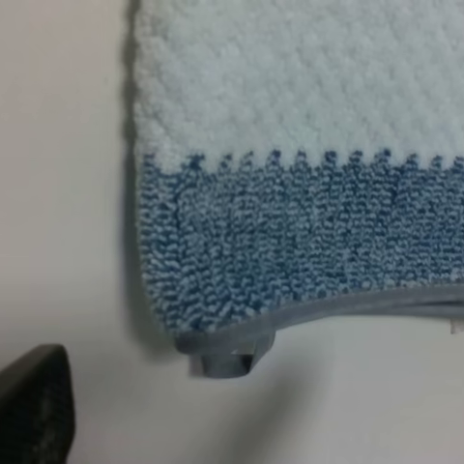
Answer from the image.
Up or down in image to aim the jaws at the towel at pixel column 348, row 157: up
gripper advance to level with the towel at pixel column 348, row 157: 2.4 inches
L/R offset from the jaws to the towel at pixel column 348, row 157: right 0.7 inches
